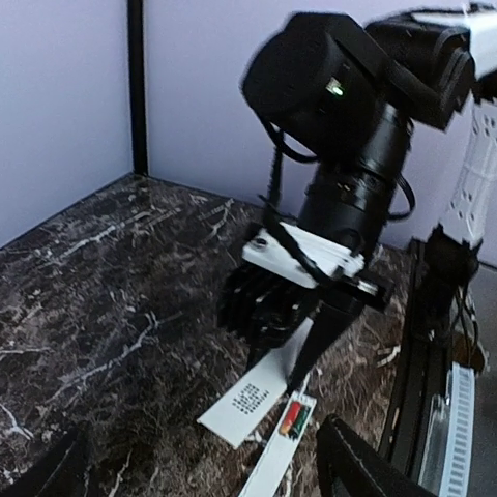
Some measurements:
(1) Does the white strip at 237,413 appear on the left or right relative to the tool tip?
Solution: right
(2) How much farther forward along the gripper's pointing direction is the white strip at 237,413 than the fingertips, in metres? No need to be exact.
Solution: 0.08
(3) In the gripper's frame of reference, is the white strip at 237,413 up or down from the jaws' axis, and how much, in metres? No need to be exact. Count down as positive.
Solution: 0.08
